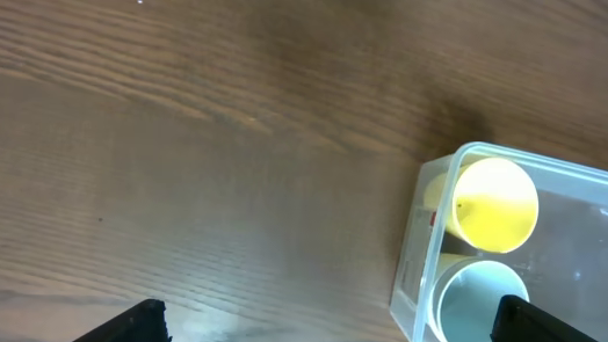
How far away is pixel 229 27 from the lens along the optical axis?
372 millimetres

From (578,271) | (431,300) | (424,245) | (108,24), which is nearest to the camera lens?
(431,300)

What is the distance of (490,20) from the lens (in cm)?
39.6

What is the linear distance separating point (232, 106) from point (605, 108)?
0.409 metres

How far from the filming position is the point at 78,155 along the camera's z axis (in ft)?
1.168

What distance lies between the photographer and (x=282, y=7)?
1.237ft

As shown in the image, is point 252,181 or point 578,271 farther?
point 578,271

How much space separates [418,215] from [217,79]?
0.235 metres

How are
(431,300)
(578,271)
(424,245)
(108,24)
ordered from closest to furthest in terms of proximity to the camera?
(431,300) → (424,245) → (108,24) → (578,271)

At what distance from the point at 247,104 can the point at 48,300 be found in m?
0.257

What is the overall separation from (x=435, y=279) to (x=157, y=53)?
1.055ft

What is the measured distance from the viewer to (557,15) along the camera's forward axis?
0.403 meters

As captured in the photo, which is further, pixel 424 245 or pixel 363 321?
pixel 363 321

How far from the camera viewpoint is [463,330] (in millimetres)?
286

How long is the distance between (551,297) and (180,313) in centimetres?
39.1

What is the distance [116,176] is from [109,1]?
16.3 cm

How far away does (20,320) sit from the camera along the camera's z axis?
34.7cm

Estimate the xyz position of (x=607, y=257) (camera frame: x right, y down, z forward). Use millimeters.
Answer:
(343, 98, 401)

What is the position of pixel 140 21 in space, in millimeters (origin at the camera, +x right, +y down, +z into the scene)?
(-152, -140, 364)

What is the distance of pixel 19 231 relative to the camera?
0.349 metres

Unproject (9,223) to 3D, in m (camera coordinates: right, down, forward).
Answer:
(-0.265, 0.047, 0.349)

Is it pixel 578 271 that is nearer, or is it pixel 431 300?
pixel 431 300

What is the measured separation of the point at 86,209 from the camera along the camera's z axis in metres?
0.355
